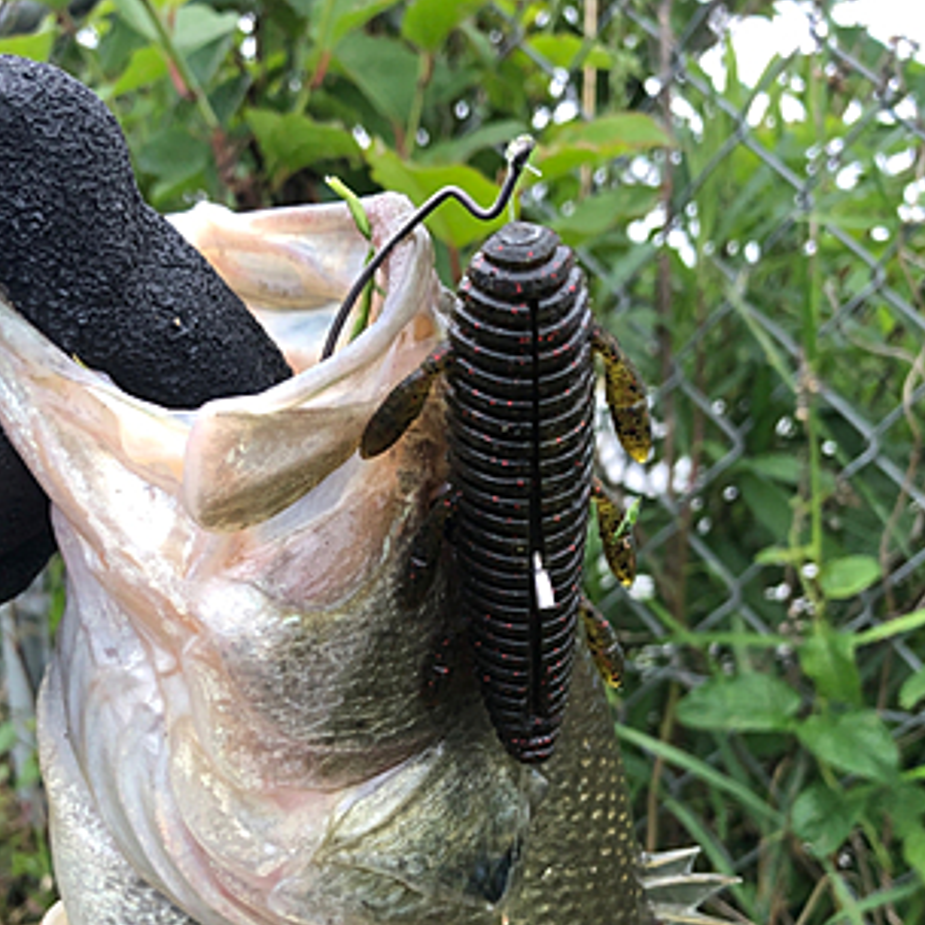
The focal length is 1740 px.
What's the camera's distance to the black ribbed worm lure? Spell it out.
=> Twenty-five centimetres.
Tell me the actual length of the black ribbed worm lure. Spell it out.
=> Nine centimetres.
